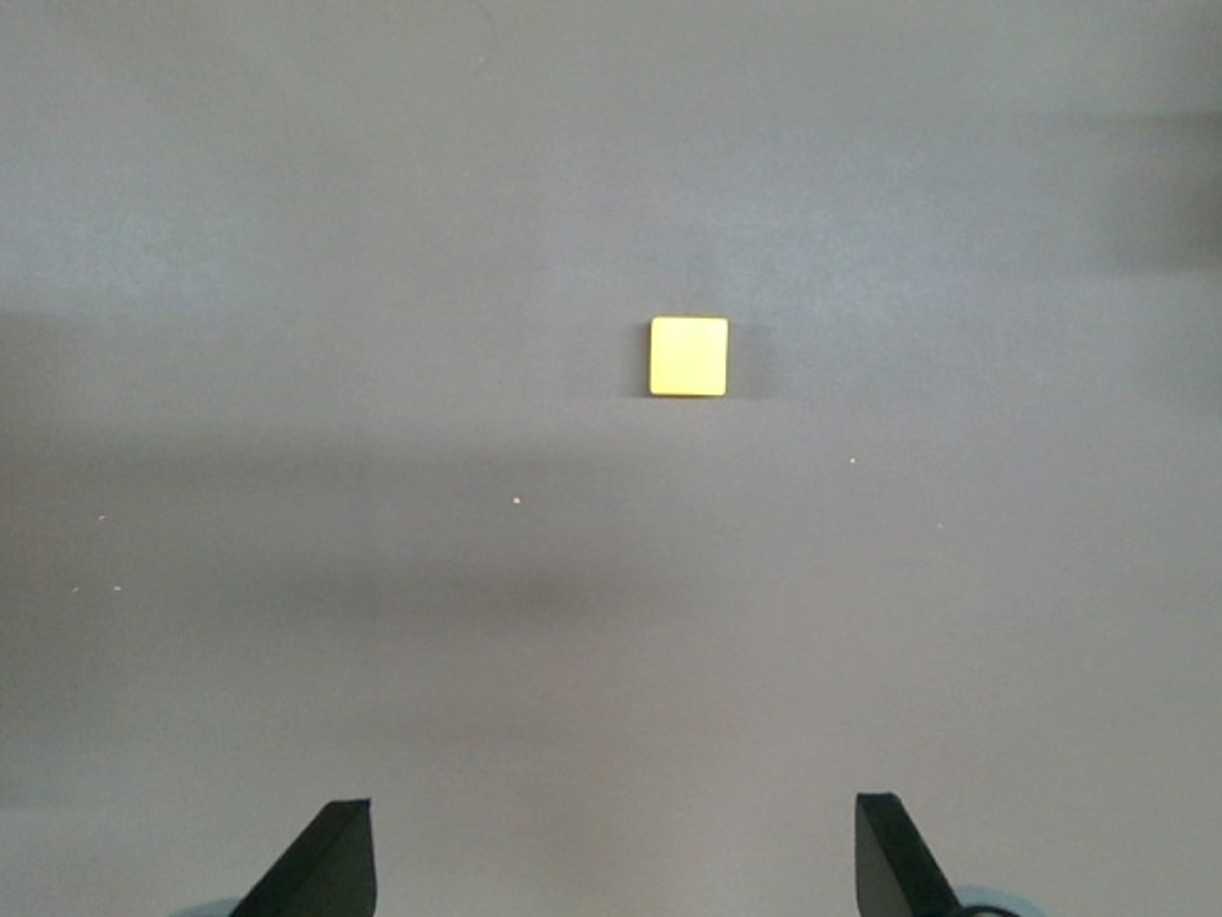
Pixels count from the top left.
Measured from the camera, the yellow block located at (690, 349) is 53.3 cm away.
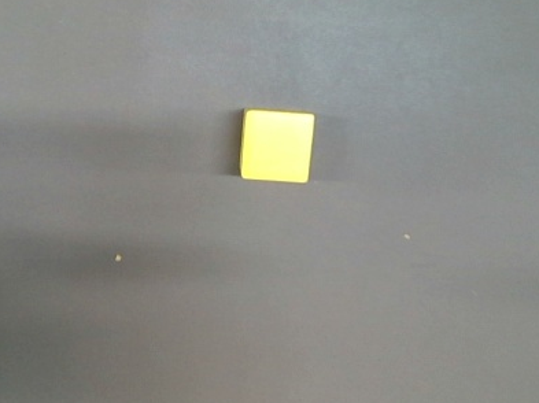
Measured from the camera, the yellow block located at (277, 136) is 37.4 cm away.
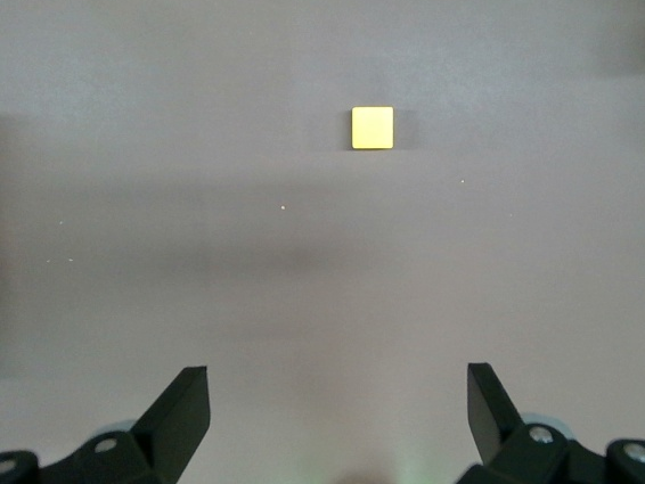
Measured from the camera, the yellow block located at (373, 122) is 53.2 cm away.
